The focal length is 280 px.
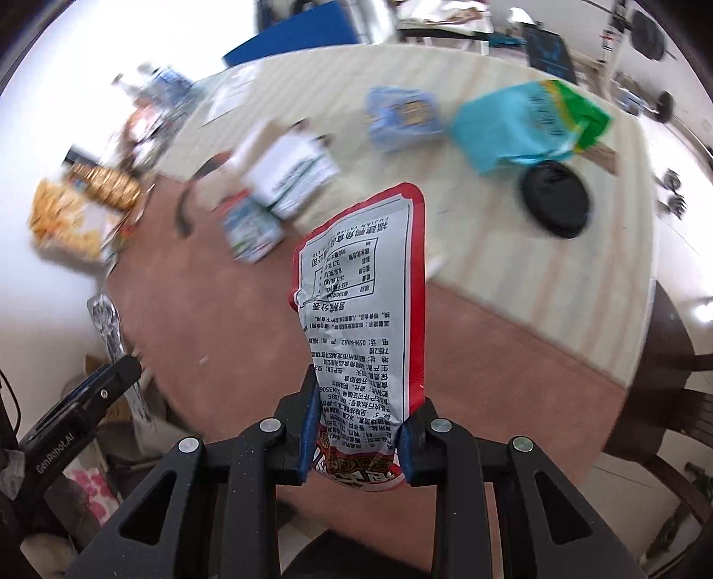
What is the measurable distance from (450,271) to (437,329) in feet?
0.19

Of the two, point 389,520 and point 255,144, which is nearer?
point 389,520

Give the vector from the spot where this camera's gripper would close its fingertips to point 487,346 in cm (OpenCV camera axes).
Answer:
(12.0, 0.3, 10.1)

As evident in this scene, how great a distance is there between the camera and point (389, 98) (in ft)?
0.86

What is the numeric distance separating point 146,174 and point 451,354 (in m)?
0.76

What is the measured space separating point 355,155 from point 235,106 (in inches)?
13.13

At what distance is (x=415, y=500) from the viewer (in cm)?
21.6

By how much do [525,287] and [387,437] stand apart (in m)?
0.21

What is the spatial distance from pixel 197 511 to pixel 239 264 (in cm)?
31.7

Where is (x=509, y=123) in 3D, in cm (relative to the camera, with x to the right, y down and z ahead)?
(15.8, -18.4, 20.6)

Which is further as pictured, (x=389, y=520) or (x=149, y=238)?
(x=149, y=238)

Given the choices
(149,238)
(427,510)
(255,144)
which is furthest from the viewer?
(149,238)

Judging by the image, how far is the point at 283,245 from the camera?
31.0cm

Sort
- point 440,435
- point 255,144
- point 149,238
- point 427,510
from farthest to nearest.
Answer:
point 149,238 > point 255,144 > point 427,510 > point 440,435

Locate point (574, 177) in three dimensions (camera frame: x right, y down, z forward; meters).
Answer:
(0.234, -0.134, 0.202)

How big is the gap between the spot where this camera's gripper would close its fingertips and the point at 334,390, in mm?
40

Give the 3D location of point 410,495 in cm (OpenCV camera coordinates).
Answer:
(5.4, 18.7, 21.9)

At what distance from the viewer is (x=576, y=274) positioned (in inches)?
8.13

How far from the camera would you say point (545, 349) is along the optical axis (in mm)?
211

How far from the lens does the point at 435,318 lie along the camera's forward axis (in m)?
0.25

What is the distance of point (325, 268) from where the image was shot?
0.09m

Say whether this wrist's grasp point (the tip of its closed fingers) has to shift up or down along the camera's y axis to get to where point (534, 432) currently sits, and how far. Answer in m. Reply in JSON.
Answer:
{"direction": "down", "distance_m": 0.084}

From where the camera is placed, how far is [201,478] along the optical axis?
55mm

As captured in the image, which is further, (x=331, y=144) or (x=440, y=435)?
(x=331, y=144)

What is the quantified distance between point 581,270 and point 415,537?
0.32 metres

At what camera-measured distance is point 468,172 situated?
0.26m

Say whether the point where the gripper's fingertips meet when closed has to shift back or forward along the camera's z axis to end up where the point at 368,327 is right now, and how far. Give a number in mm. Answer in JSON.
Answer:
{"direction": "back", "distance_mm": 46}
